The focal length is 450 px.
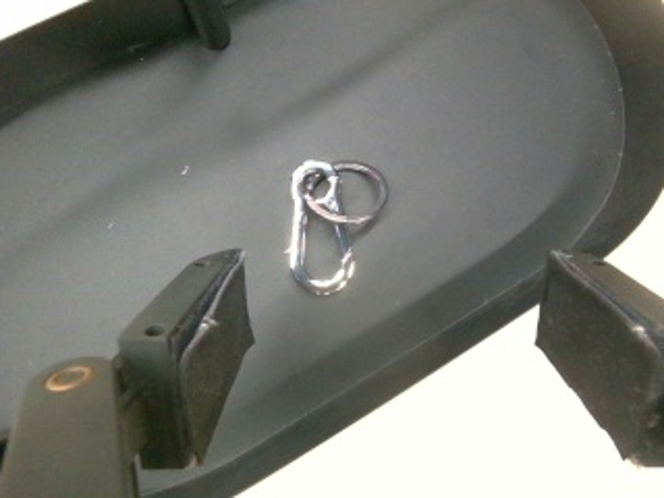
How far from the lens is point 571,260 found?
3.66 inches

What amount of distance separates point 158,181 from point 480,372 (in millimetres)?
142

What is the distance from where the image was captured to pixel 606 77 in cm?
18.8

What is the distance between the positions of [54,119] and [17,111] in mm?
13

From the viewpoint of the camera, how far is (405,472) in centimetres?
16.7

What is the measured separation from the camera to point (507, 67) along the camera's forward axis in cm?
18.6

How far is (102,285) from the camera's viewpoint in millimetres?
165

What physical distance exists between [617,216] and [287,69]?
14.3cm

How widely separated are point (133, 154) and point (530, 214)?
0.512ft

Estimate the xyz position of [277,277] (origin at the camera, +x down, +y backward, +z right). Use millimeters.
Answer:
(11, -170, -20)

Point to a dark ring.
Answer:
(360, 194)

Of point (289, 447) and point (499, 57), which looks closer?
point (289, 447)

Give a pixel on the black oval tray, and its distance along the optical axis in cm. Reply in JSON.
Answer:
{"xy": [67, 208], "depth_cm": 16.7}

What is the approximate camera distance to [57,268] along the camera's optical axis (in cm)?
16.5

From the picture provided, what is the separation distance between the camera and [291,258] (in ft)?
0.559

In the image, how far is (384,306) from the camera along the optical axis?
172 millimetres

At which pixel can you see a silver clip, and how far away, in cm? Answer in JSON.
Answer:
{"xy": [324, 233], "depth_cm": 17.3}

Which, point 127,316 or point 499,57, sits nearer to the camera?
point 127,316

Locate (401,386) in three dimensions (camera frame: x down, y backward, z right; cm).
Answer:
(5.1, -16.7, 2.6)
